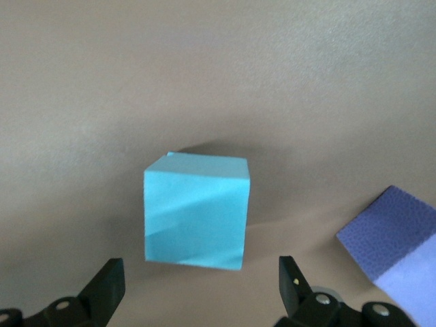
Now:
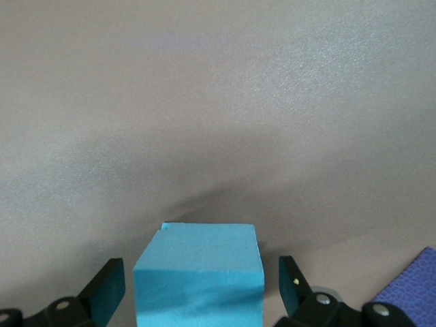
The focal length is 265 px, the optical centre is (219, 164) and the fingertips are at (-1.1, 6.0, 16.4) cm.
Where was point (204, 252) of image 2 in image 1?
[203, 168]
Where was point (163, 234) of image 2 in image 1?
[169, 158]
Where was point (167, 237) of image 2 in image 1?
[172, 159]
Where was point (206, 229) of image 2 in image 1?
[205, 158]
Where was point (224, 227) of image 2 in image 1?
[221, 158]
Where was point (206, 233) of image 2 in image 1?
[205, 160]
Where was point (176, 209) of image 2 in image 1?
[180, 143]
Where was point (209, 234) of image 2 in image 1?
[208, 160]
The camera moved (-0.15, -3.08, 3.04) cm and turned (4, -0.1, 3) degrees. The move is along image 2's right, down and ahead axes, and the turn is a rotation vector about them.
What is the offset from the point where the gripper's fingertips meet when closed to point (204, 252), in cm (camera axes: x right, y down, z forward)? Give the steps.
Match in image 1: (203, 168)
Lens distortion: small
Without the rotation = (203, 168) rotated by (-4, 0.1, -3) degrees = (204, 187)
Parallax in y = 187 − 252 = -65 px
Pixels from centre = 187 − 164 = 23 px
Depth = (focal length × move down − pixels from centre × move ahead) / parallax = (265 × (-3.08) − 23 × 3.04) / (-65) = (-816.2 − 69.92) / (-65) = -886.12 / (-65) = 13.6 cm
Right of the camera = (x − centre x) × depth / focal length = (204 − 219) × 13.6 / 265 = -0.8 cm
Down from the camera = (y − centre y) × depth / focal length = (252 − 164) × 13.6 / 265 = 4.5 cm
Offset = (right, down, depth) − fingertips = (-0.8, 4.5, 13.6) − (-1.1, 6.0, 16.4) = (0.3, -1.5, -2.8) cm
If I closed now, would that point be between the fingertips? maybe
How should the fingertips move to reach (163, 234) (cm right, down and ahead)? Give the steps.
Match in image 1: (169, 158)
Lens distortion: small
Without the rotation = (169, 158) rotated by (-4, 0.1, -3) degrees = (170, 179)
Parallax in y = 179 − 234 = -55 px
Pixels from centre = 179 − 164 = 15 px
Depth = (focal length × move down − pixels from centre × move ahead) / parallax = (265 × (-3.08) − 15 × 3.04) / (-55) = (-816.2 − 45.6) / (-55) = -861.8 / (-55) = 15.7 cm
Right of the camera = (x − centre x) × depth / focal length = (163 − 219) × 15.7 / 265 = -3.3 cm
Down from the camera = (y − centre y) × depth / focal length = (234 − 164) × 15.7 / 265 = 4.1 cm
Offset = (right, down, depth) − fingertips = (-3.3, 4.1, 15.7) − (-1.1, 6.0, 16.4) = (-2.2, -1.9, -0.7) cm
If I closed now, would that point be between the fingertips? no
